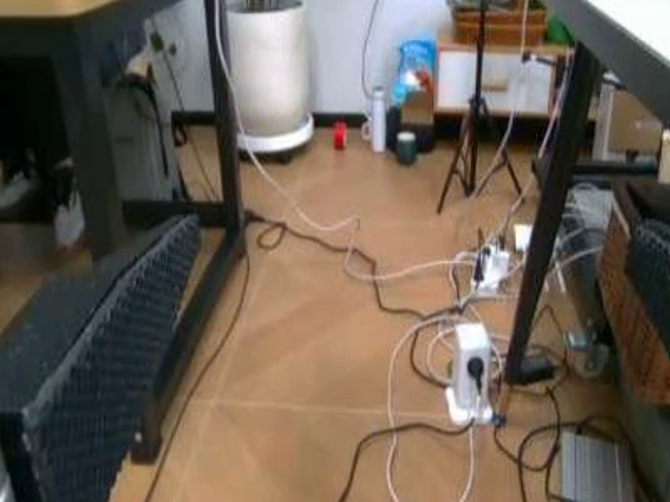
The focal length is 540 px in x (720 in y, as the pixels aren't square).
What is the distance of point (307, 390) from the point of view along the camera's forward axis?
4.350 feet

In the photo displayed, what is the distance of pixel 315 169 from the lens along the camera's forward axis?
7.477 feet

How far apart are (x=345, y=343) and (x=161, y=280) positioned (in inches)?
52.59

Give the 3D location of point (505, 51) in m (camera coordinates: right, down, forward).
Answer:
(0.683, -0.601, 2.108)

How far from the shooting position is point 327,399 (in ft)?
4.254

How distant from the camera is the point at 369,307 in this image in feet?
5.112

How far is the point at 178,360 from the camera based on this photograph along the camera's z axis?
1.316 meters

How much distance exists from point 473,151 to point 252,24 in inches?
36.75

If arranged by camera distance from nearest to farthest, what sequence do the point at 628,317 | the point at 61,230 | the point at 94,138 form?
the point at 94,138
the point at 628,317
the point at 61,230

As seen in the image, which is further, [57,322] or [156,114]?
[156,114]

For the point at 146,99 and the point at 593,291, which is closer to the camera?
the point at 593,291

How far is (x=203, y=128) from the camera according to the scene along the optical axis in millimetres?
2669

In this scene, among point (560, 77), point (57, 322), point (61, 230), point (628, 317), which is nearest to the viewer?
point (57, 322)

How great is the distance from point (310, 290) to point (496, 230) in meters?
0.679

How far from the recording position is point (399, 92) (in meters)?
2.348

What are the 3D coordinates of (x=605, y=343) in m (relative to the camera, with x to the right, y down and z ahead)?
(0.651, 0.167, 1.263)

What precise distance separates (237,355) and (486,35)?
1.398 meters

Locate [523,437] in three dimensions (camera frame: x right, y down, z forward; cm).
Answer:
(41.8, 30.8, 117.8)

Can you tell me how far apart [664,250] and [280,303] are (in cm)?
149.9

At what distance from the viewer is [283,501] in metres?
1.101

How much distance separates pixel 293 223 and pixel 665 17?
5.040ft

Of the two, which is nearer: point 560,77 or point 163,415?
point 163,415

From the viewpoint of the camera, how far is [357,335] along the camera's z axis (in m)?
1.467
